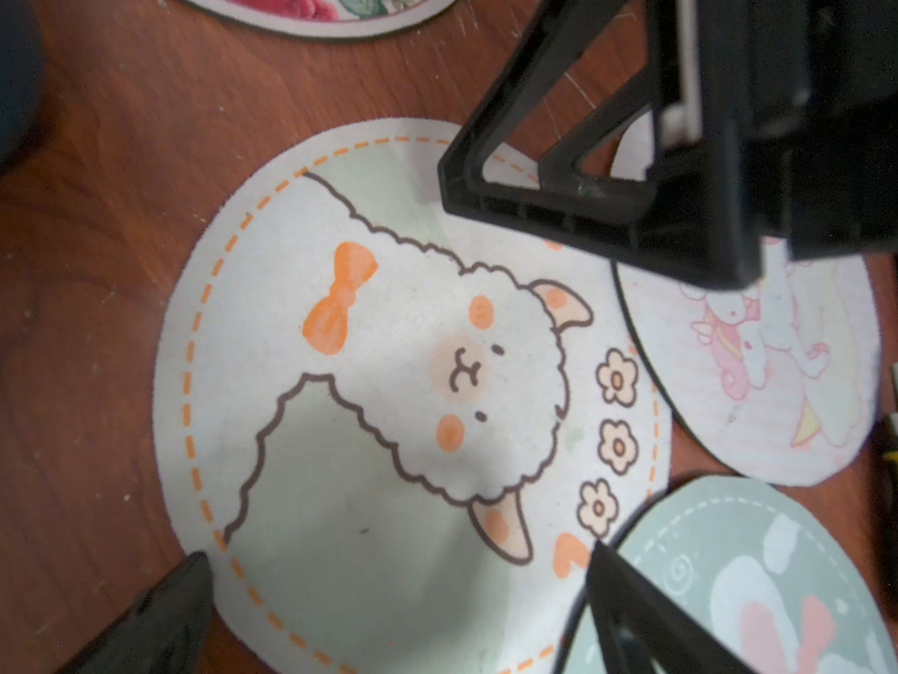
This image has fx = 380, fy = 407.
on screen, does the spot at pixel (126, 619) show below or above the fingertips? below
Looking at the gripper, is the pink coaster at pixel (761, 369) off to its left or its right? right
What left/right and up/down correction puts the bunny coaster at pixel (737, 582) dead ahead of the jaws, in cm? right: 12.8, then down: 5.4
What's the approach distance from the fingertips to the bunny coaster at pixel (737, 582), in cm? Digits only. 2.9
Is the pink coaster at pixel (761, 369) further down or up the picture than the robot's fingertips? up
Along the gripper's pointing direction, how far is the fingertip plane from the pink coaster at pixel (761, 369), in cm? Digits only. 8.5
